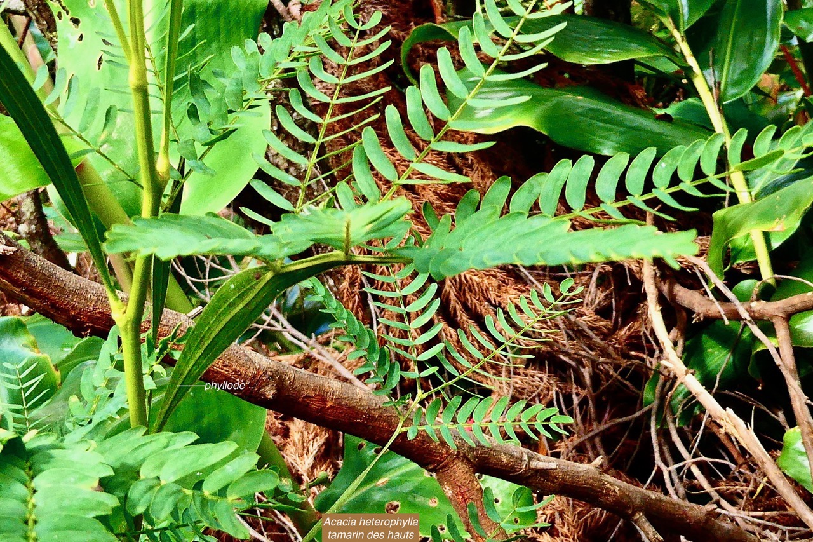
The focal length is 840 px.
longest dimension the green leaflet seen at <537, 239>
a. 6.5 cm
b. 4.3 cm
a
